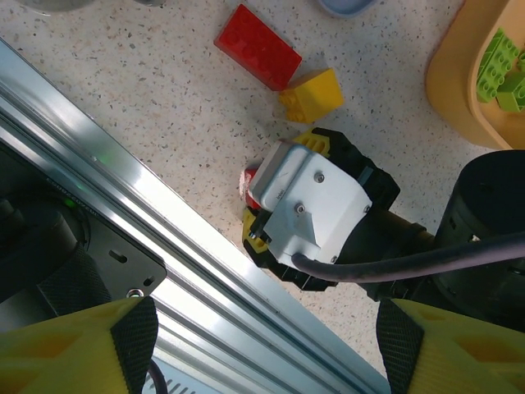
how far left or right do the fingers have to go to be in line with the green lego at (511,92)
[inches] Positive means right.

10.5

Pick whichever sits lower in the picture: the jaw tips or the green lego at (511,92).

the jaw tips

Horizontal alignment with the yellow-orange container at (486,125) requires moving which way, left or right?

right

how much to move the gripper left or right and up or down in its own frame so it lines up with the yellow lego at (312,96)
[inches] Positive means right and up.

(1.4, 1.1)

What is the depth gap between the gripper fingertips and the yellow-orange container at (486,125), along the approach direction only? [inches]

8.9

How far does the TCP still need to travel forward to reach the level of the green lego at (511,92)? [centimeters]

30.0

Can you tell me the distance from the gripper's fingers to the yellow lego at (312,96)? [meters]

0.205

